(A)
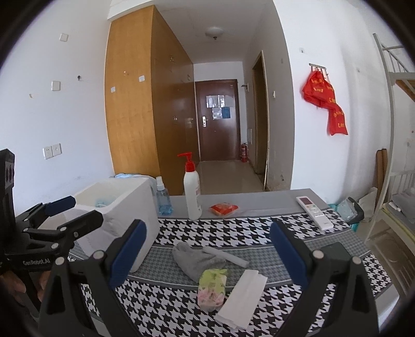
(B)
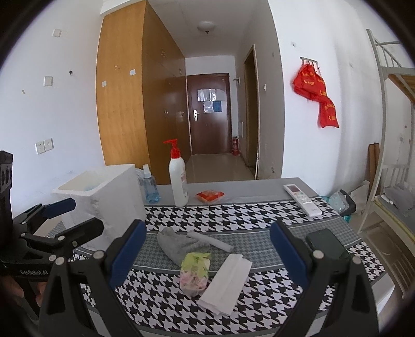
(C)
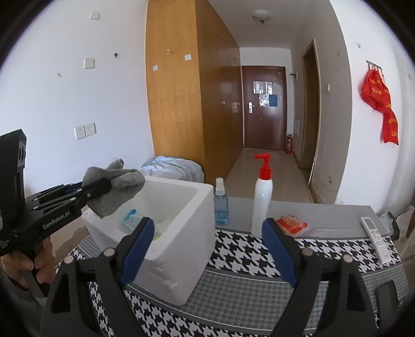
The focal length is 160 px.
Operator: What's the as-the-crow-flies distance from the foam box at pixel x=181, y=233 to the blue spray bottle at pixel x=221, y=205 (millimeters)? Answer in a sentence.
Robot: Going straight from the foam box at pixel x=181, y=233 to the blue spray bottle at pixel x=221, y=205 covers 220 mm.
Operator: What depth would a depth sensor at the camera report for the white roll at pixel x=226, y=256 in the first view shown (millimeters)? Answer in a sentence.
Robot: The white roll at pixel x=226, y=256 in the first view shown has a depth from the camera of 308 mm.
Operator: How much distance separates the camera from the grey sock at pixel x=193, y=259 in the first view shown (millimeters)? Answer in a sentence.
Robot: The distance from the camera to the grey sock at pixel x=193, y=259 in the first view shown comes out to 295 mm.
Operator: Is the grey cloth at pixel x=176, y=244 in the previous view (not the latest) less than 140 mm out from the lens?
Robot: no
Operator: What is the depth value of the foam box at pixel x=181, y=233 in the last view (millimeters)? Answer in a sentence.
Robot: The foam box at pixel x=181, y=233 in the last view sits 184 mm from the camera.
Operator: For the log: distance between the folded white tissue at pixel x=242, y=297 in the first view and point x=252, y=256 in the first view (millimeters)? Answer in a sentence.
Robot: The distance from the folded white tissue at pixel x=242, y=297 in the first view to point x=252, y=256 in the first view is 112 mm.
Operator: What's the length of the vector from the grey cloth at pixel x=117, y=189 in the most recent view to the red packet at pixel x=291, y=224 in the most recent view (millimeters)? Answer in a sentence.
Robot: Going straight from the grey cloth at pixel x=117, y=189 in the most recent view to the red packet at pixel x=291, y=224 in the most recent view covers 382 mm.
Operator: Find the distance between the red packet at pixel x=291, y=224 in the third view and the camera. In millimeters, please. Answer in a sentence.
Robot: The camera depth at the red packet at pixel x=291, y=224 in the third view is 346 mm.
